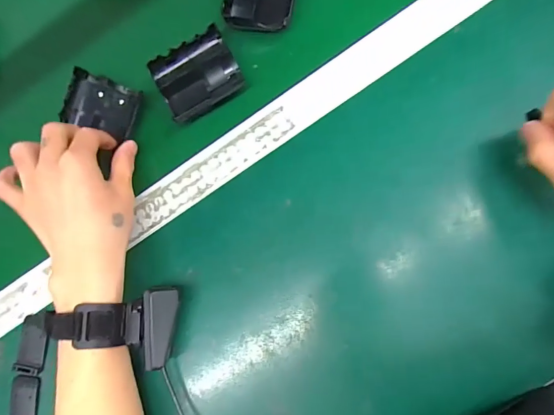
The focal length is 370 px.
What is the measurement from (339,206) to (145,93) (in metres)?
0.224

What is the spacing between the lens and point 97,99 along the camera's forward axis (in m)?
0.386

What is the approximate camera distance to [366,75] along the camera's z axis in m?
0.359

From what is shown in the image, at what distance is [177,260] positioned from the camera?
350 mm

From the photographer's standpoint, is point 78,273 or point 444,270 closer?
point 78,273

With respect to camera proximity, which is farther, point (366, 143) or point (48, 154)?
point (366, 143)

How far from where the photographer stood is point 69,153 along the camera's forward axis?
301mm

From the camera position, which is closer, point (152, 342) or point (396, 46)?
point (152, 342)

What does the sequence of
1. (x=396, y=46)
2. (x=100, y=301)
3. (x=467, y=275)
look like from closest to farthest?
(x=100, y=301), (x=467, y=275), (x=396, y=46)

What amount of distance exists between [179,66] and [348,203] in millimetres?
215

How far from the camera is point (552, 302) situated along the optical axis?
0.294 metres

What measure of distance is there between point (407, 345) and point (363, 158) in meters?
0.181

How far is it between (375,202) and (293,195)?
8.0 centimetres

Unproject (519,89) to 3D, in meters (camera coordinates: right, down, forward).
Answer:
(0.215, -0.103, 0.335)

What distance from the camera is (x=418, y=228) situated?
34.6 centimetres

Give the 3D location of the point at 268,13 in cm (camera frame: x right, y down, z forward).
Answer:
(-0.8, -18.9, 38.4)

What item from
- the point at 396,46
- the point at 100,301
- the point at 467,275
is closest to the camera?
the point at 100,301

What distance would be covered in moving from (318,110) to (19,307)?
360 mm

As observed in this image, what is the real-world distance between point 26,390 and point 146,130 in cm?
28.2

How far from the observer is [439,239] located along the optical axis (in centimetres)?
33.9

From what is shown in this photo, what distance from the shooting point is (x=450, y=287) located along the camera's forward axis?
0.332 metres

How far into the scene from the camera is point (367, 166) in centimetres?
35.6

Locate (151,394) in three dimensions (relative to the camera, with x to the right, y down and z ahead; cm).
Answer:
(-11.2, 16.7, 31.3)
